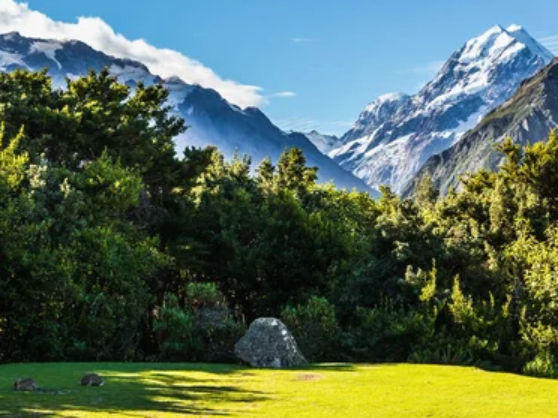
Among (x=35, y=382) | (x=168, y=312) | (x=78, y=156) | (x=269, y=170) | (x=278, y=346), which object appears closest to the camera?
(x=35, y=382)

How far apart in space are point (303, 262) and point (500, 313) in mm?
12100

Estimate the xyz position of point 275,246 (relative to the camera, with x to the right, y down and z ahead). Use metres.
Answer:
(-0.27, 2.36, 38.66)

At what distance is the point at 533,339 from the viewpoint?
29.6 m

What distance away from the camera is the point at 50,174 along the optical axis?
103 feet

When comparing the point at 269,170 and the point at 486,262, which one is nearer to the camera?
the point at 486,262

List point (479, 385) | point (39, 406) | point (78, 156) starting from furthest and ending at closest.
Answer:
point (78, 156)
point (479, 385)
point (39, 406)

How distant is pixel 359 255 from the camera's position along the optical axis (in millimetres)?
38647

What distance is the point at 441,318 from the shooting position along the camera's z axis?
3121 cm

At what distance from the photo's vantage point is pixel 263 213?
3949 cm

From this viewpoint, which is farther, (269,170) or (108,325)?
(269,170)

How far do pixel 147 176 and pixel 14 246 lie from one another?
22.4m

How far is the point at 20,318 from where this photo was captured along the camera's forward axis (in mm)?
26529

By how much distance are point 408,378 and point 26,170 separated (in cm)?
2175

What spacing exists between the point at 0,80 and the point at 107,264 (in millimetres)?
20608

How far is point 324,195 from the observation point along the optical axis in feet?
163

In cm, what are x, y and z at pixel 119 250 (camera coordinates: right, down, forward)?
(-836, 219, 3144)

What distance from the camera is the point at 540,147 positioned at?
1671 inches

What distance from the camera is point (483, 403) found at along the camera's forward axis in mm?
15289

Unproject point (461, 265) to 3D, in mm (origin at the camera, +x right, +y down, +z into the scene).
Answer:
(10061, 3134, 34382)

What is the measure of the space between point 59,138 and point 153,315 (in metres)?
16.4

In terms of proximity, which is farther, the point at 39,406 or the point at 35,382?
the point at 35,382

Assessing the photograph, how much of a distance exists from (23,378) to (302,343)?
51.4 feet
